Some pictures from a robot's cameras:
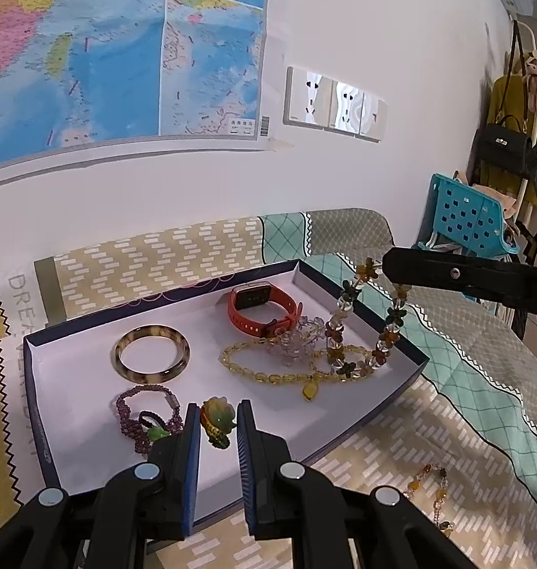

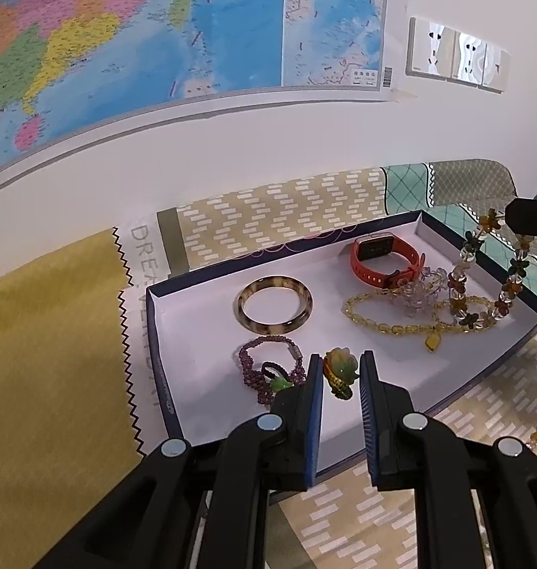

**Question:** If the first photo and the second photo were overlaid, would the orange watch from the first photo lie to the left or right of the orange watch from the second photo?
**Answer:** left

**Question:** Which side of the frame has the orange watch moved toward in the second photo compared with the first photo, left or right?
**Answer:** right

